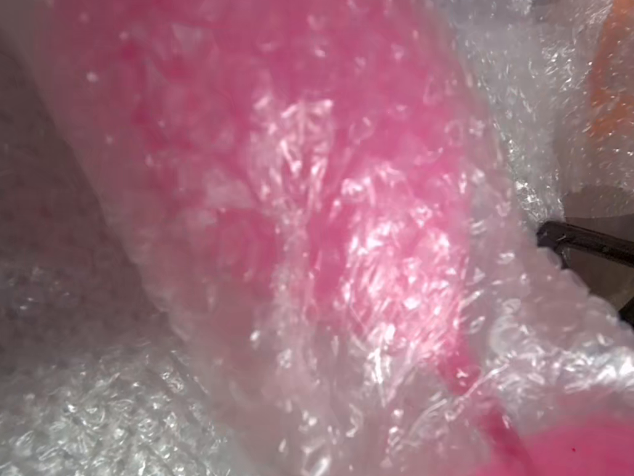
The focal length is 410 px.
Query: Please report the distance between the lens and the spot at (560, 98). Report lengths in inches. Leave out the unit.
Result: 9.8
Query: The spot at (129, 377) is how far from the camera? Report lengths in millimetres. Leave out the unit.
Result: 156
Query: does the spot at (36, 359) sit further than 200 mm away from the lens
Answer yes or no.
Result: no
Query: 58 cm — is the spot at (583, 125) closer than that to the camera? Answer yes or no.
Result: yes
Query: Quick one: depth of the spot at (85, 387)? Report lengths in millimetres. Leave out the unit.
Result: 147
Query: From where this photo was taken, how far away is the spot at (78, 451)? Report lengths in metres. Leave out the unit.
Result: 0.145
